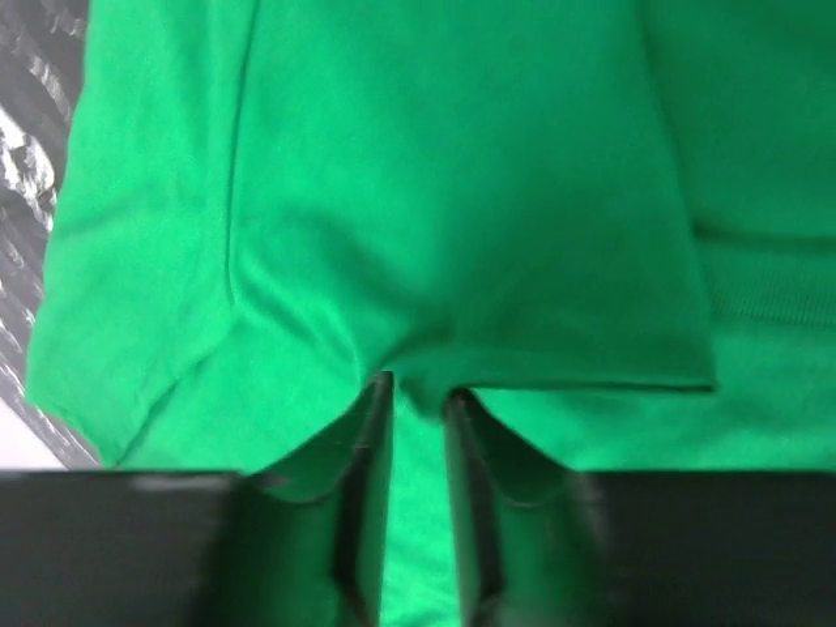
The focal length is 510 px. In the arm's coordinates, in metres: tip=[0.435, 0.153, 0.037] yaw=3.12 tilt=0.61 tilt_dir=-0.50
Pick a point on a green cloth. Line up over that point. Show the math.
Green cloth: at (558, 208)
Where the gripper would land: (449, 350)
Error right in the image ≈ 0.026 m
Error up in the image ≈ 0.051 m
Image right, in the arm's axes = (cos(yaw), sin(yaw)) = (cos(3.12), sin(3.12)) = (-1.000, 0.022)
Image up, in the arm's axes = (-sin(yaw), cos(yaw)) = (-0.022, -1.000)
Move = error right · image right + error up · image up = 0.026 · (-1.000, 0.022) + 0.051 · (-0.022, -1.000) = (-0.027, -0.050) m
Goal = tip + move = (0.435, 0.153) + (-0.027, -0.050) = (0.408, 0.103) m
Length of the move = √((-0.027)² + (-0.050)²) = 0.057 m
Lined up already (within 0.02 m)? 0.057 ≥ 0.02, so no
